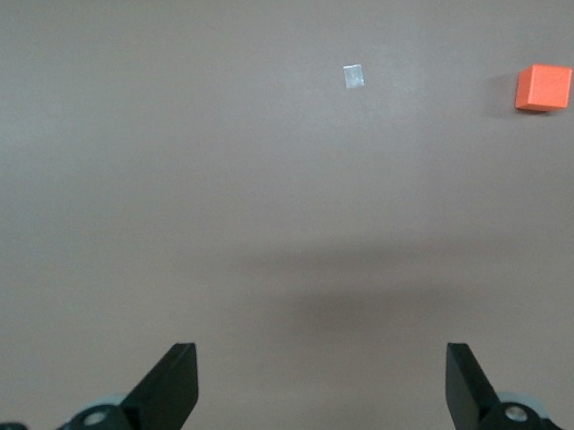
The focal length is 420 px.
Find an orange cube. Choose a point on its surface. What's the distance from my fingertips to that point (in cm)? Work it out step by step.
Where the fingertips would meet: pixel (323, 352), depth ≈ 16.4 cm
Orange cube: pixel (542, 89), depth ≈ 51.8 cm
Forward = object depth − fingertip depth = 51.8 − 16.4 = 35.4 cm
Right of the fingertips ≈ 24.9 cm
Down from the fingertips ≈ -19.0 cm
Distance = √(forward² + right² + down²) = √(35.4² + 24.9² + (-19.0)²) = 47.3 cm
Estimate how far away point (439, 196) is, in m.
0.582
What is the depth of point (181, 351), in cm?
14.2
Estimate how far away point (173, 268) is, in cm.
60.9
